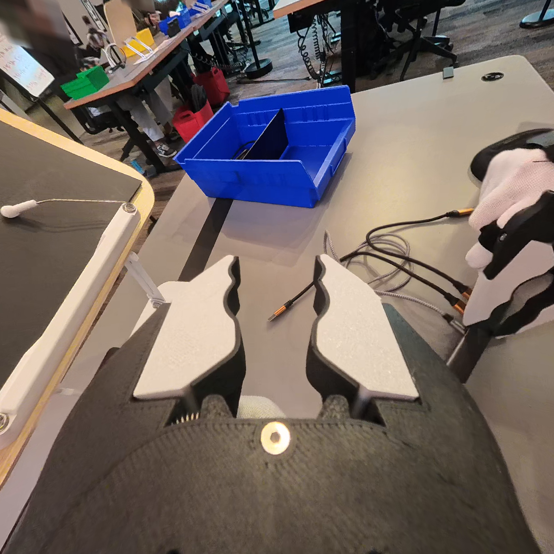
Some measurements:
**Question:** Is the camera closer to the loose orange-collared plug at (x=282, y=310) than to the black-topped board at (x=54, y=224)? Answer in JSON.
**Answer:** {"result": false}

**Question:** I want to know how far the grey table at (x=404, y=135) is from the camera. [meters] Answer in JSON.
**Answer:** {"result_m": 0.452}

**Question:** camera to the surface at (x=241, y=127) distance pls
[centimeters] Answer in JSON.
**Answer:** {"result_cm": 56.1}

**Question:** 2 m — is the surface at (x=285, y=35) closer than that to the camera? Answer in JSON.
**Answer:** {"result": false}

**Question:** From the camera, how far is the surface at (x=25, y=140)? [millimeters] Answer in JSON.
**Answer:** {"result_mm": 237}

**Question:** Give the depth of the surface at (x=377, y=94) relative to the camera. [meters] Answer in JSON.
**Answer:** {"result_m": 0.559}

